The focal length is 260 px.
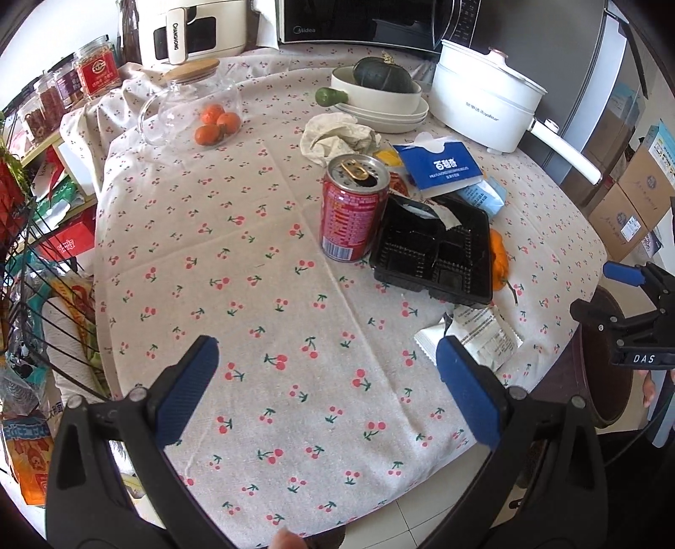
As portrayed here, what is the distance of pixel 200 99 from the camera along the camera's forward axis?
11.06 inches

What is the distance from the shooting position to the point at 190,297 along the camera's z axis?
8.19 inches

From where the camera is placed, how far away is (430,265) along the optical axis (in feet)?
0.768

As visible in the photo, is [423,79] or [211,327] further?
[423,79]

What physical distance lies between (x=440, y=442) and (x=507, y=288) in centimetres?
17.3

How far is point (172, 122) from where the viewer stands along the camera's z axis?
0.282m

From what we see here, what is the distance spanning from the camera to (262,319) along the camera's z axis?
0.204 m

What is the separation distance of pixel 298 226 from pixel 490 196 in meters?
0.226

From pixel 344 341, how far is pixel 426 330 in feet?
0.228

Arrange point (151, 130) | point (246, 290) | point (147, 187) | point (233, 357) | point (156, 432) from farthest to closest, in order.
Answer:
point (151, 130) > point (147, 187) > point (246, 290) > point (233, 357) > point (156, 432)

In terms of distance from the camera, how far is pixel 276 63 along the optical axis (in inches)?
14.83

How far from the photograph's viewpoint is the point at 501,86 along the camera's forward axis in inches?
10.98

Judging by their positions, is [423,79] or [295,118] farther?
[423,79]

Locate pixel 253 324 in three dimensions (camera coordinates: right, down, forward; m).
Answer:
(-0.059, 0.048, 0.201)

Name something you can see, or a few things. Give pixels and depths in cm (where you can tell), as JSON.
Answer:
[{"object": "black plastic tray", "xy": [434, 253], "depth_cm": 22.6}, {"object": "blue biscuit box", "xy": [443, 167], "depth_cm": 22.5}, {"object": "red can", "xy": [353, 207], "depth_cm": 18.1}, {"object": "brown trash bin", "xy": [603, 359]}, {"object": "white wrapper", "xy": [472, 338], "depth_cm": 18.3}]

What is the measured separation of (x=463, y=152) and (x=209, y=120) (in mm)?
353

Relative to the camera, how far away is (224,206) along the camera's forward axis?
0.267m

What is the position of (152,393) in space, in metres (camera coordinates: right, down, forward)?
(-0.057, 0.042, 0.063)
